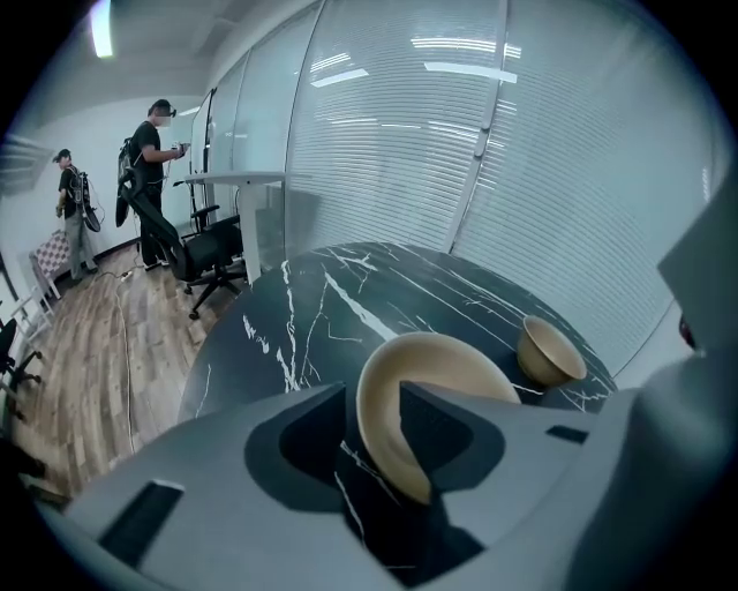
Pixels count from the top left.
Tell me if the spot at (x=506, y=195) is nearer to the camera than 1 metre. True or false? True.
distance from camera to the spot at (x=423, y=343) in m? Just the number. 0.13
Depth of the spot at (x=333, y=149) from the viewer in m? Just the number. 0.73
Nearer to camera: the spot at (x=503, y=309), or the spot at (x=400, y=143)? spot at (x=503, y=309)
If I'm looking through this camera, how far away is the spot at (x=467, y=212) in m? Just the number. 0.58
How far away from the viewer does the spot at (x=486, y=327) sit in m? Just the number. 0.25
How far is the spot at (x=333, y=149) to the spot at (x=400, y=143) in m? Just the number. 0.37
